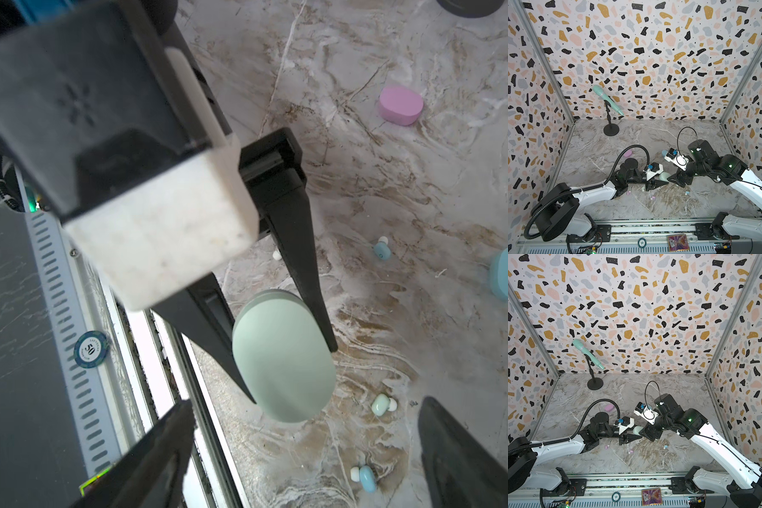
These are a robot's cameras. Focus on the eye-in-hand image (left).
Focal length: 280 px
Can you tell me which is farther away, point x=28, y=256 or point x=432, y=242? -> point x=28, y=256
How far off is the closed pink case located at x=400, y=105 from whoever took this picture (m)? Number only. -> 0.350
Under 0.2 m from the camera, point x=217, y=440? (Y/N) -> N
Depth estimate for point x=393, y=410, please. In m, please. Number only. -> 0.292
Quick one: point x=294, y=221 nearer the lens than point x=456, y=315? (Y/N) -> Y
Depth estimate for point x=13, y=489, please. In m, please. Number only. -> 0.367
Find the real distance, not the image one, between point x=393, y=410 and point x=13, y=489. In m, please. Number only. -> 0.425
